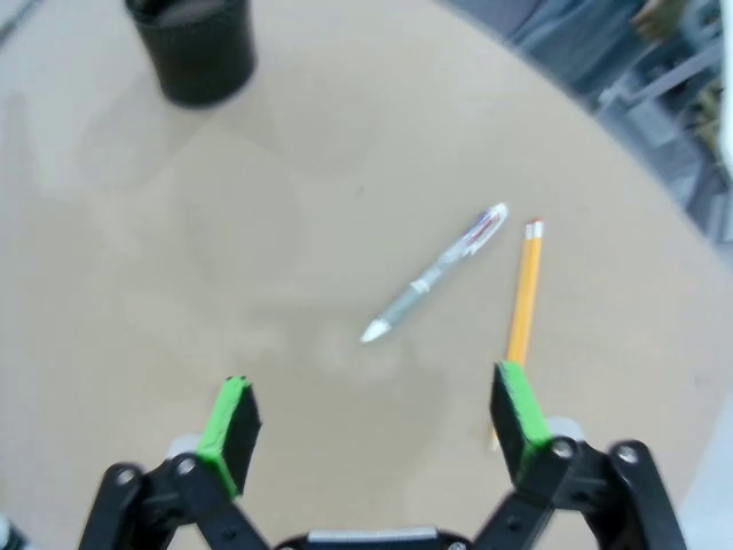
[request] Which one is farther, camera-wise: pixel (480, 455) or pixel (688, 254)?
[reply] That would be pixel (688, 254).
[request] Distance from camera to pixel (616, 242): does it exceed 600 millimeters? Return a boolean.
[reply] False
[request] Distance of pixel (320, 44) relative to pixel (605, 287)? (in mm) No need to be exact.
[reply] Around 312 millimeters, point to point.
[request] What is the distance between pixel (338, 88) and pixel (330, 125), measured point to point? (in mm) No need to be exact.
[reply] roughly 34 millimeters
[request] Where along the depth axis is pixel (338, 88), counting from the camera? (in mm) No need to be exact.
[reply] Approximately 294 millimeters.
